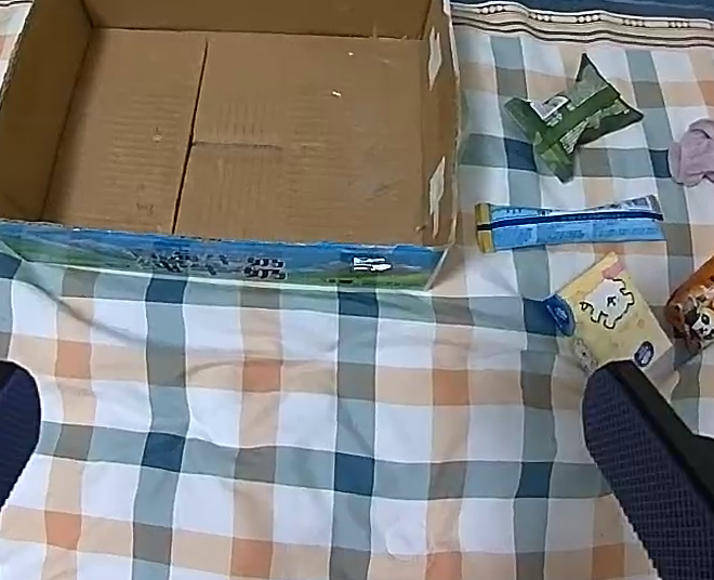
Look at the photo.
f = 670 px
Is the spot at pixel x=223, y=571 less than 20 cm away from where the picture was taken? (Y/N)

N.

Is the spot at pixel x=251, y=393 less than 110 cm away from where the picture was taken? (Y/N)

Y.

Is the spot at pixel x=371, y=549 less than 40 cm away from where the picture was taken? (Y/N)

N.

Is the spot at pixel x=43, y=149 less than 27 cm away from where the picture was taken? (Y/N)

N.

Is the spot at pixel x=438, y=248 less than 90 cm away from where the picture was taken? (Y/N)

Y.

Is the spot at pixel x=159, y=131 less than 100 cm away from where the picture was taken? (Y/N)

Y.

